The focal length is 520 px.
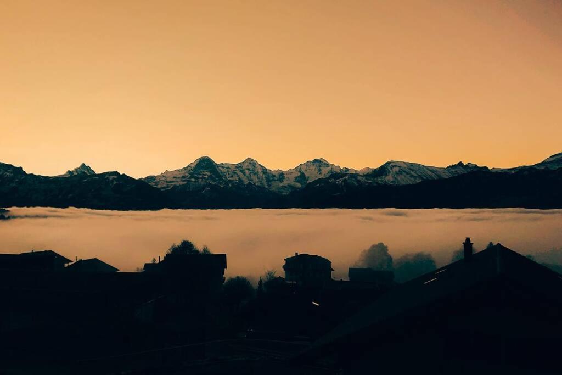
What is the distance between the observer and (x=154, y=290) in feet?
219

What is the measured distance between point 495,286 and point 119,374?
2054cm

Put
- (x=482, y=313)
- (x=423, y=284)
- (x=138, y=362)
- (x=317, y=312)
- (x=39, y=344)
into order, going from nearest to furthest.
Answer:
1. (x=482, y=313)
2. (x=423, y=284)
3. (x=138, y=362)
4. (x=39, y=344)
5. (x=317, y=312)

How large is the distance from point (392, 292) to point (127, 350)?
30.0 m

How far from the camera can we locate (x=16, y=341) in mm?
46438

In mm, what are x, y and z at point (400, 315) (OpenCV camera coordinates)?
(1827, 1957, 8031)

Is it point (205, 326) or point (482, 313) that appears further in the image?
point (205, 326)

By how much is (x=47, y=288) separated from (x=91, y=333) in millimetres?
12156

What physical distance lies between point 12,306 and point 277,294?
28.9m

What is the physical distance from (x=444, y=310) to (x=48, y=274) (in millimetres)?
65306

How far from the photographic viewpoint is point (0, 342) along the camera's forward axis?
4566 cm

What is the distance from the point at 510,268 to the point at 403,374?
3.41m

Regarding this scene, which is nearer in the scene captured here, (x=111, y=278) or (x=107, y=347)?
(x=107, y=347)

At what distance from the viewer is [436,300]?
7766 mm

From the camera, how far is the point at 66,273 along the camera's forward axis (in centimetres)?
6844

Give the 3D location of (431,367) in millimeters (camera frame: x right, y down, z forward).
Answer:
(2222, 2655, 7738)

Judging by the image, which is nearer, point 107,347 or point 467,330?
point 467,330

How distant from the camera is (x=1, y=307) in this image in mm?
52969

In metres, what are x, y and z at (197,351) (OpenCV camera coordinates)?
(-5.63, 11.01, 35.31)

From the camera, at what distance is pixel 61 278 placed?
6262 centimetres

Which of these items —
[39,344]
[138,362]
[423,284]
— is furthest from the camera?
[39,344]

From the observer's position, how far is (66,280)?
6241 cm

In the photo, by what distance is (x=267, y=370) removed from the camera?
65.8ft
